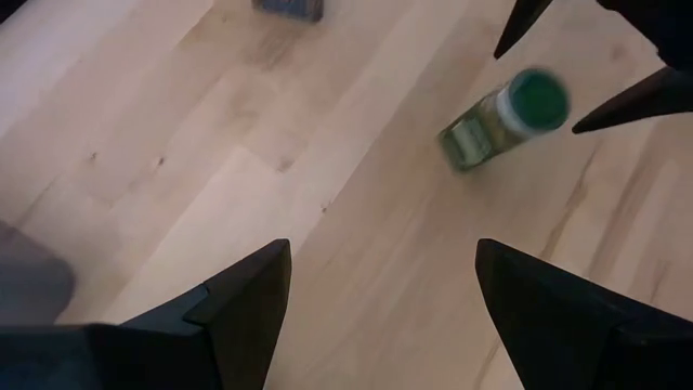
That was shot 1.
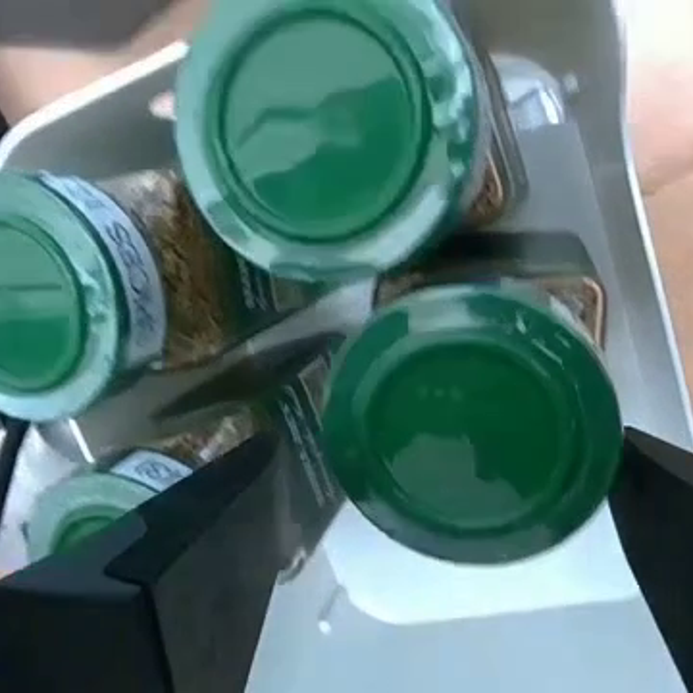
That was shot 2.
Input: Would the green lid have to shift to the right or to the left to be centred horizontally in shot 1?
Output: left
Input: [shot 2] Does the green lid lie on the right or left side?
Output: right
